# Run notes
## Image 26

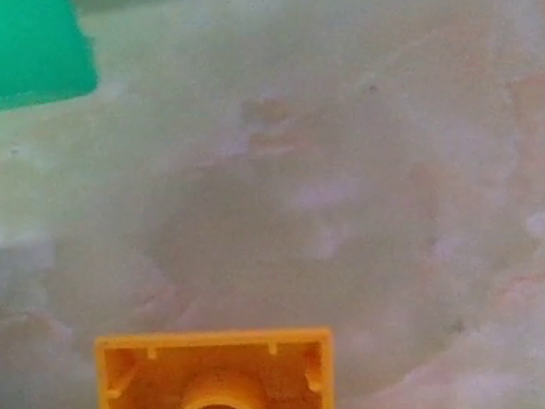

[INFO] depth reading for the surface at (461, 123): 10.4 cm
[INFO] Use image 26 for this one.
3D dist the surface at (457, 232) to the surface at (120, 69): 6.1 cm
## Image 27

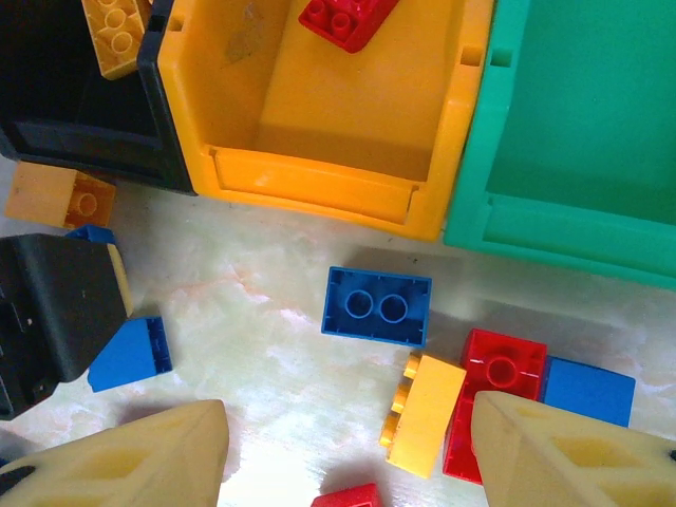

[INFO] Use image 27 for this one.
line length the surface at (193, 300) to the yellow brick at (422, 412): 13.6 cm
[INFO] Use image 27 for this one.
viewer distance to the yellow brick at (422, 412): 17.2 cm
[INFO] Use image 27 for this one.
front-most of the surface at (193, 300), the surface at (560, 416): the surface at (560, 416)
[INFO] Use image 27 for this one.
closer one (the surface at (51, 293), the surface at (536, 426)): the surface at (536, 426)
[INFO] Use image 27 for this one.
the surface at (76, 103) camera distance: 25.2 cm
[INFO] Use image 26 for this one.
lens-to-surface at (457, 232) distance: 10.4 cm
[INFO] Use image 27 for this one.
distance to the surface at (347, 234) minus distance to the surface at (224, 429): 12.7 cm
